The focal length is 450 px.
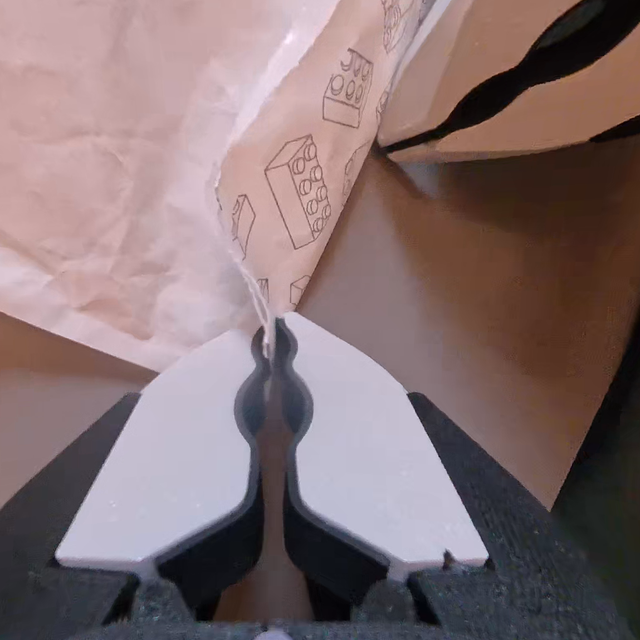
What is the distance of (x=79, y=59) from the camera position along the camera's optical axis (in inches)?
4.24

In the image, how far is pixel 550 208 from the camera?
206mm

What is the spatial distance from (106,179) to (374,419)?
0.088 metres

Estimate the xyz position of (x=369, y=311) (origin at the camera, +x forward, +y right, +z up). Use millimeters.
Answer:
(165, 16, 2)

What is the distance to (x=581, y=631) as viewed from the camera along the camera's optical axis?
0.057 m

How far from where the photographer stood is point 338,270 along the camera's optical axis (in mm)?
157

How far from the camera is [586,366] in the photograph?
0.766 ft

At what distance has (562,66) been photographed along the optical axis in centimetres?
12.8

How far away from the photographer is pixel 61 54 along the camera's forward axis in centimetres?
10.6

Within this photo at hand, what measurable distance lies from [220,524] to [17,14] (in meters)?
0.121

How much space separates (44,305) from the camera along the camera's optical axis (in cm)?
10.7

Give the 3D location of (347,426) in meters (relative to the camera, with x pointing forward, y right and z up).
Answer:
(0.087, 0.005, -0.021)

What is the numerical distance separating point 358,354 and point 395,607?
6.0 cm

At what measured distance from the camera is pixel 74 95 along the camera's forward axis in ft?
0.351

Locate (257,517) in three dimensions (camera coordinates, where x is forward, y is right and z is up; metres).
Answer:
(0.073, -0.011, -0.034)

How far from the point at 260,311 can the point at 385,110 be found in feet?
0.251
